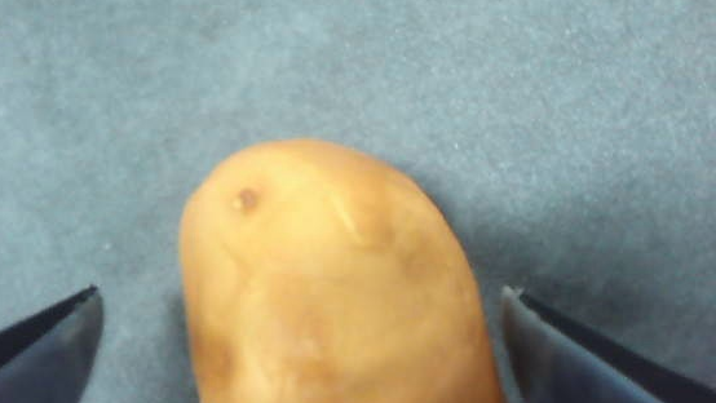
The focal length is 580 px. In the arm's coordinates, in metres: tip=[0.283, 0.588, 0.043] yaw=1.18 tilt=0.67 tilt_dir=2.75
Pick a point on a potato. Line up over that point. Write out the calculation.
Potato: at (335, 322)
Spot straight below the gripper: (312, 301)
Gap right in the picture ≈ 0.005 m
Gap up in the picture ≈ -0.007 m
Picture right, in the arm's axes = (cos(yaw), sin(yaw)) = (cos(1.18), sin(1.18)) = (0.381, 0.925)
Picture up, in the arm's axes = (-sin(yaw), cos(yaw)) = (-0.925, 0.381)
Move = gap right * picture right + gap up * picture up = 0.005 * (0.381, 0.925) + (-0.007) * (-0.925, 0.381) = (0.008, 0.002) m
Goal = tip + move = (0.283, 0.588) + (0.008, 0.002) = (0.291, 0.590) m
Length of the move = sqrt(0.008^2 + 0.002^2) = 0.008 m
Lined up before moving (within 0.02 m)? 0.008 < 0.02, so yes
